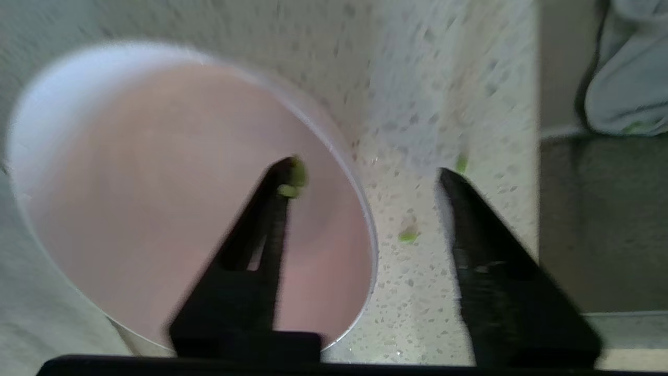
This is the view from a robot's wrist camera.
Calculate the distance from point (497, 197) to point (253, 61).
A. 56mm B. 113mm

B

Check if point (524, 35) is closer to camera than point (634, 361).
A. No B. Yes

B

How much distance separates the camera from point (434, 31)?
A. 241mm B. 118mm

B

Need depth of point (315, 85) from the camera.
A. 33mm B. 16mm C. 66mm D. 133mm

D

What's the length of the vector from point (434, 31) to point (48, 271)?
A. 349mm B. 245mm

B

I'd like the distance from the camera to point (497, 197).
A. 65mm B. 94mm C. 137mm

C

